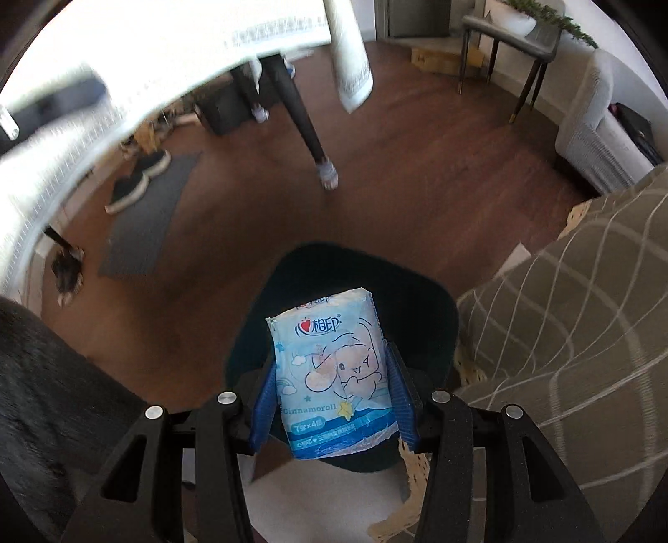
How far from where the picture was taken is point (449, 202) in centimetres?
63.8

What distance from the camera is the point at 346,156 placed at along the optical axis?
73.9 cm

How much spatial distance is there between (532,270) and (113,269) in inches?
44.27

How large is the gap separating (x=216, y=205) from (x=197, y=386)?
538 millimetres

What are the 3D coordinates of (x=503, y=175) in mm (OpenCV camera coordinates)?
(564, -352, 663)

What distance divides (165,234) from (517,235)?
1.095 meters

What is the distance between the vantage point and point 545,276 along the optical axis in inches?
5.51

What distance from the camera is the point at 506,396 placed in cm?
9.8

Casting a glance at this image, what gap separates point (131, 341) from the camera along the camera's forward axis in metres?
0.590

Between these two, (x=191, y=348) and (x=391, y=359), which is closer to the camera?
(x=391, y=359)

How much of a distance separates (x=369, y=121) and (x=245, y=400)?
0.978 metres

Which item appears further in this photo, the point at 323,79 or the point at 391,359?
the point at 323,79

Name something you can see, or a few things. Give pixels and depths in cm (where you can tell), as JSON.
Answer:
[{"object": "dark green bin", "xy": [422, 309], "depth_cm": 32.1}, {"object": "checked blanket", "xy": [576, 334]}]

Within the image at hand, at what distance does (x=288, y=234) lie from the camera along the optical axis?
0.651 m

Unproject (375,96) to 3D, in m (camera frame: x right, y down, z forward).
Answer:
(0.183, -0.799, 0.886)

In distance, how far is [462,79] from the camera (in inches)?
32.63

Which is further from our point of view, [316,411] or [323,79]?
[323,79]

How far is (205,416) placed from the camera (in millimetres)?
64
